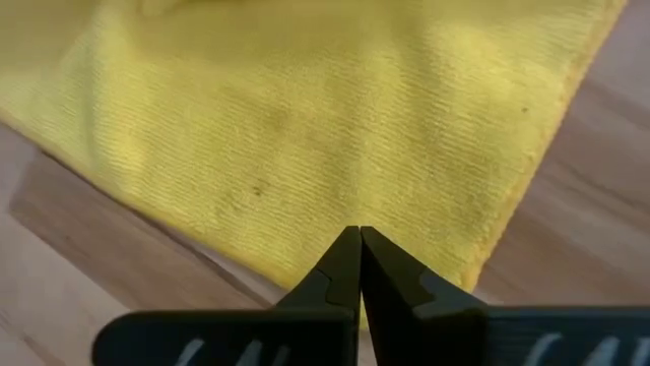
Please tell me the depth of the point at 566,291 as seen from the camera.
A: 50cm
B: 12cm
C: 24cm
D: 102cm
B: 12cm
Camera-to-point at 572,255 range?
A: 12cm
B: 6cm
A: 12cm
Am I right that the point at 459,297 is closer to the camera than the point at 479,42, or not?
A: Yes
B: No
A: Yes
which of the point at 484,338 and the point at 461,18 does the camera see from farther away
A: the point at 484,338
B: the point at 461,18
B: the point at 461,18
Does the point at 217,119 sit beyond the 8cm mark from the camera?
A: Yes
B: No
A: Yes
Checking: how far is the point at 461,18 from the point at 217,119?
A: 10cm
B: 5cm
A: 10cm
